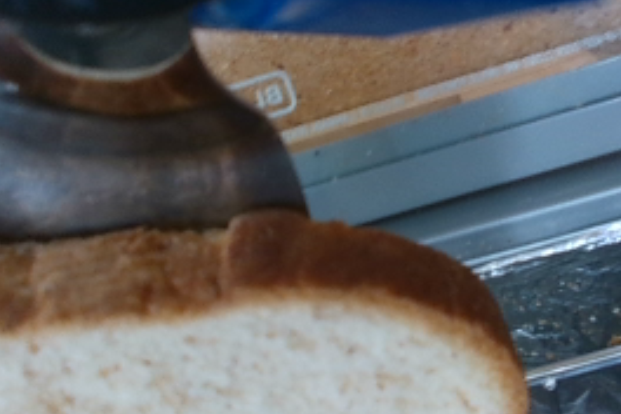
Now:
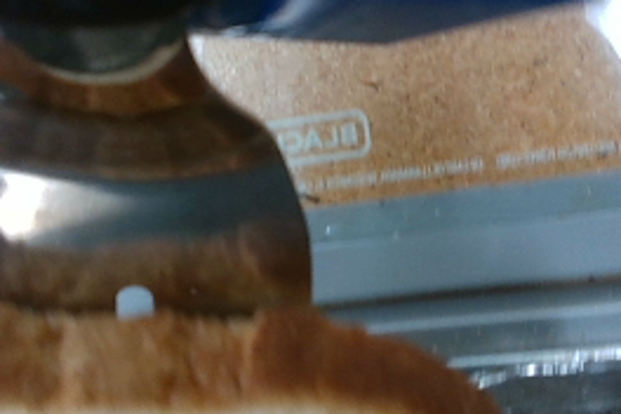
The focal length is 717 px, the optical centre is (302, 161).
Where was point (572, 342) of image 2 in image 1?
[500, 254]
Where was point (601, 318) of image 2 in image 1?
[522, 230]
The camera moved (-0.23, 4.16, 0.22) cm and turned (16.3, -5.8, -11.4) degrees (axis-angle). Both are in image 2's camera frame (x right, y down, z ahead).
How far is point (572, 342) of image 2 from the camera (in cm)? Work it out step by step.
Match in image 1: (500, 254)
Lens distortion: small
Without the rotation = (500, 254) rotated by (-16.3, 5.8, 11.4) degrees = (556, 534)
Parallax in y = 534 - 342 = 192 px
Pixels from centre = 534 - 161 = 373 px
Depth = (focal length * move down - pixels from centre * move ahead) / parallax = (717 * 4.16 - 373 * 0.22) / 192 = (2982.72 - 82.06) / 192 = 2900.66 / 192 = 15.1 cm
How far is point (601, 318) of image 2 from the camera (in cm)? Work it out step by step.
Match in image 1: (522, 230)
Lens distortion: small
Without the rotation = (522, 230) rotated by (-16.3, 5.8, 11.4) degrees = (584, 511)
Parallax in y = 511 - 318 = 193 px
Pixels from centre = 511 - 161 = 350 px
Depth = (focal length * move down - pixels from centre * move ahead) / parallax = (717 * 4.16 - 350 * 0.22) / 193 = (2982.72 - 77) / 193 = 2905.72 / 193 = 15.1 cm
